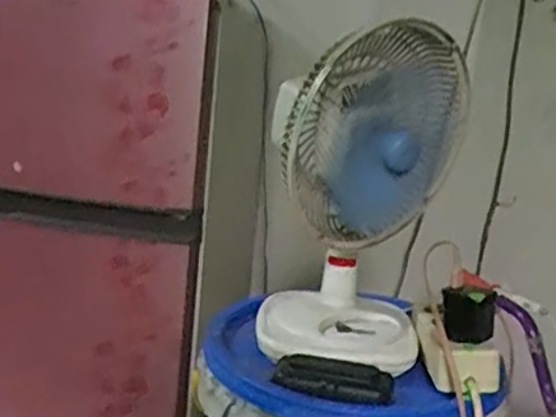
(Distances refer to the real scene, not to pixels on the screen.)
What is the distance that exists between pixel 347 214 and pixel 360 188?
3.5 cm

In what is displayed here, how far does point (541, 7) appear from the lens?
185.4 cm

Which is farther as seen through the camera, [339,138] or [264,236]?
[264,236]

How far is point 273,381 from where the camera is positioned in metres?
0.654

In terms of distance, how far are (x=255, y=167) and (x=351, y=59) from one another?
34.30 inches

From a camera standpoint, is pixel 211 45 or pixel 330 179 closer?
pixel 330 179

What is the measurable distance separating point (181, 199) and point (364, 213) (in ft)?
3.019

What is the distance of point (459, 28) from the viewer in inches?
68.32

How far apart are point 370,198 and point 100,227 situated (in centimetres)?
93.6

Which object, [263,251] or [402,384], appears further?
[263,251]

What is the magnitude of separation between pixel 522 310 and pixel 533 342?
7.6 cm

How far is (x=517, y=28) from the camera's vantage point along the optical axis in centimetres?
183.4

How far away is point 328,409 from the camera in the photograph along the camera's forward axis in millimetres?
626

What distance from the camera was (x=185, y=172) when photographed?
1.553m

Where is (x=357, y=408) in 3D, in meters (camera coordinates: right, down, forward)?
(0.069, 0.172, 0.627)

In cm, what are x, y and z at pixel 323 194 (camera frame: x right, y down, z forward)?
(4.6, -1.4, 73.5)

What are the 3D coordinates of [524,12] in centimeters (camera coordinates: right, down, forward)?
(62.2, -49.5, 183.7)

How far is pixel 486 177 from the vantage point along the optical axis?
181.3 centimetres

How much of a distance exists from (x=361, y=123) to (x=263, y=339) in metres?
0.236

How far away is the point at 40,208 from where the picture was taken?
148.2 centimetres

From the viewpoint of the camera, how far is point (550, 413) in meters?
1.129

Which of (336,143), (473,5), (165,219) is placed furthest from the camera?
(473,5)

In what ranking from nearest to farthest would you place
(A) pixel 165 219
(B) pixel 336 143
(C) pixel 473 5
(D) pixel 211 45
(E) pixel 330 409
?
(E) pixel 330 409
(B) pixel 336 143
(D) pixel 211 45
(A) pixel 165 219
(C) pixel 473 5
